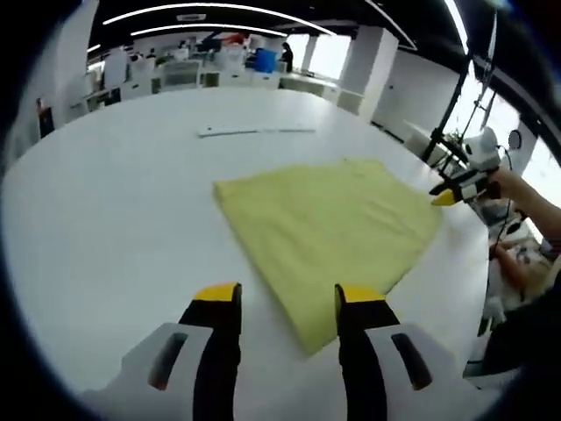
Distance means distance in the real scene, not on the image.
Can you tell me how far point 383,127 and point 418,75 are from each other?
1874 millimetres

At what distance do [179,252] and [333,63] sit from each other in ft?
19.385

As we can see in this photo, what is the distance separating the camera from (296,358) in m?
0.104

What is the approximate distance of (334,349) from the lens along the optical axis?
0.112 metres

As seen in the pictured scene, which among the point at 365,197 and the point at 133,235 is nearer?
the point at 133,235

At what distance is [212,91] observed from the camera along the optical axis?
638 millimetres

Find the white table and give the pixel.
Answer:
(105, 202)

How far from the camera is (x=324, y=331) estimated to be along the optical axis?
12.2cm

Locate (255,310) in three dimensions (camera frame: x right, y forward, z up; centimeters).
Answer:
(-2.5, 12.7, -8.2)

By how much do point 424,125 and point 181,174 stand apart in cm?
499.8

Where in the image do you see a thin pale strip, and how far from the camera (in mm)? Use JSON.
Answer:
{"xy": [256, 131], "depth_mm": 375}

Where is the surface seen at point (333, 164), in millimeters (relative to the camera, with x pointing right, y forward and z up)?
(82, 325, 75)

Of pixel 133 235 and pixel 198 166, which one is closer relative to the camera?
pixel 133 235

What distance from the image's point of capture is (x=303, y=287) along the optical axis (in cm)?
14.8

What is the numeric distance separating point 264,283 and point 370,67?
458.1 cm

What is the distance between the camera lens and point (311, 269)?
0.162 m

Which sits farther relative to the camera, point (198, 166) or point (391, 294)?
point (198, 166)

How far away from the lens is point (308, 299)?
14.1cm

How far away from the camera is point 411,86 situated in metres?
3.157
